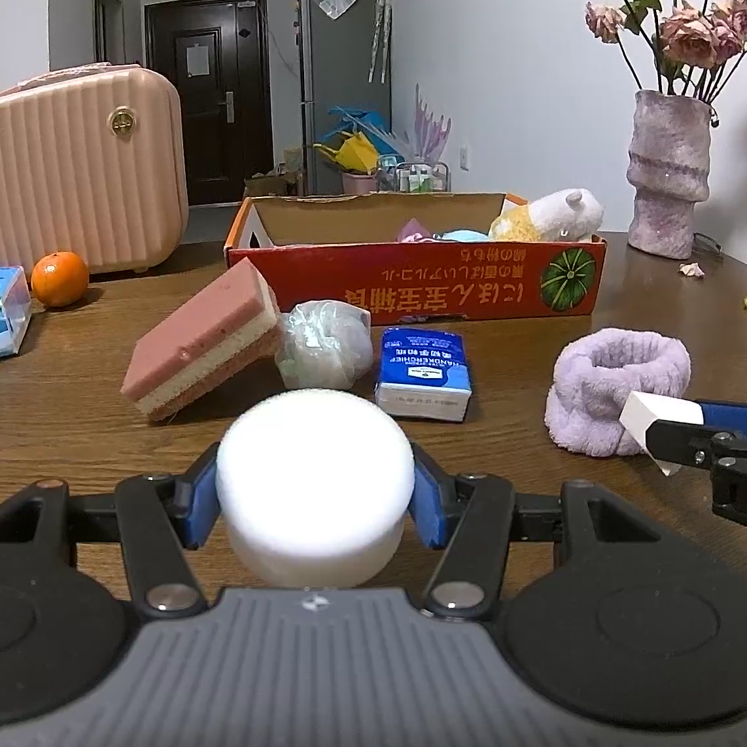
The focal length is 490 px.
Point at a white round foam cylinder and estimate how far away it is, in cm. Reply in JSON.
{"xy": [314, 468], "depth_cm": 12.5}
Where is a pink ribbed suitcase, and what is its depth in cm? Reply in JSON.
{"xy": [70, 160], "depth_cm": 46.2}
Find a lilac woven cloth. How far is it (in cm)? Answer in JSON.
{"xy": [575, 399], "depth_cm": 23.8}
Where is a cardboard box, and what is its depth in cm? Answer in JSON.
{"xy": [314, 249], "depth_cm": 36.3}
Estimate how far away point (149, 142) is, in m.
0.472
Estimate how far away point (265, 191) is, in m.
4.168
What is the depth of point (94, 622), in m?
0.050
